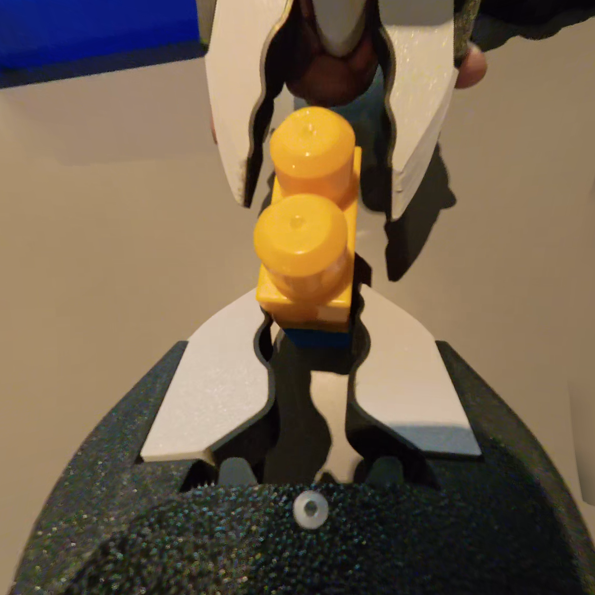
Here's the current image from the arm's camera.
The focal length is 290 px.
Input: Pick the nearer of the spot at pixel <304, 467> and the spot at pixel <400, 356>.
Output: The spot at pixel <400, 356>
Input: what depth is the spot at pixel <351, 416> at
Output: 73 millimetres
Input: At what distance from the camera does the spot at pixel <217, 58> appear?
Output: 119 millimetres
